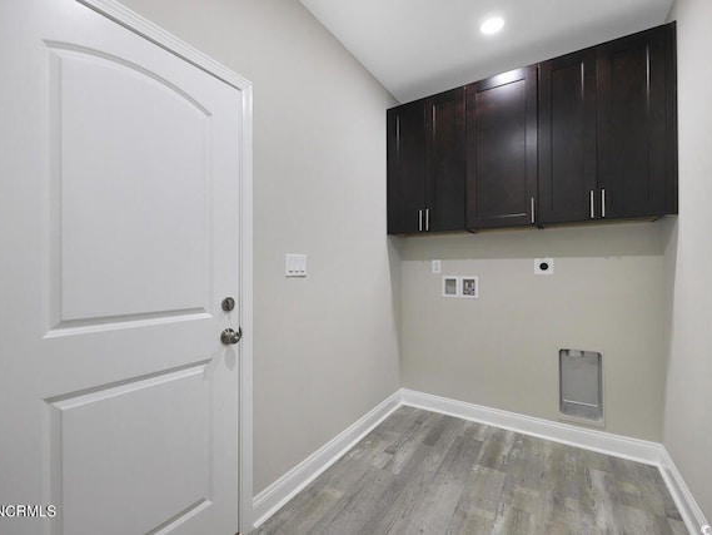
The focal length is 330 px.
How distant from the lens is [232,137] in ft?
4.79

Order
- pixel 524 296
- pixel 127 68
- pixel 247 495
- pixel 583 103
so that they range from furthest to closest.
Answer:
pixel 524 296 → pixel 583 103 → pixel 247 495 → pixel 127 68

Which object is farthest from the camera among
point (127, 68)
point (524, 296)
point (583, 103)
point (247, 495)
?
point (524, 296)

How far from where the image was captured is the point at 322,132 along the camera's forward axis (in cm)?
206

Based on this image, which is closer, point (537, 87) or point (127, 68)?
point (127, 68)

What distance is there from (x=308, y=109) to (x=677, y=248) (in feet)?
7.31

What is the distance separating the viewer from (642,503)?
5.84 ft

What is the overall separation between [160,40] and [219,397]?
1442 millimetres

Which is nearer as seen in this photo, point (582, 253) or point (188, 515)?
point (188, 515)

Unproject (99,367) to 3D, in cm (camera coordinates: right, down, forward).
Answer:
(-84, 33, 105)

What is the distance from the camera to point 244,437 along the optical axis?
1515 millimetres

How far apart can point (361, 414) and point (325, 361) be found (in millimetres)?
657

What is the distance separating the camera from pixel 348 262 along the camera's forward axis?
91.7 inches

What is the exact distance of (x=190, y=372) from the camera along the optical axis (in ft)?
4.32

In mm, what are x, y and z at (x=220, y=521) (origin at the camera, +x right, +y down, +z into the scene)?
(-591, 1107, 1413)

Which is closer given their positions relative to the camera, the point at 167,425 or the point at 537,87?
the point at 167,425

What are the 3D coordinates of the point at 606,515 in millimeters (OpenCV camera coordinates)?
(1241, 1232, 1685)

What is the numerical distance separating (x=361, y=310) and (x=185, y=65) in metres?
1.79

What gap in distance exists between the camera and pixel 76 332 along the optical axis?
1.00 metres

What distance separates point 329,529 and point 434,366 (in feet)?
5.33

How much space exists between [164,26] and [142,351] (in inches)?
48.4

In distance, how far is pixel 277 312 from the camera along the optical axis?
68.0 inches

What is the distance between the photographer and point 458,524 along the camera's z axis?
1613mm
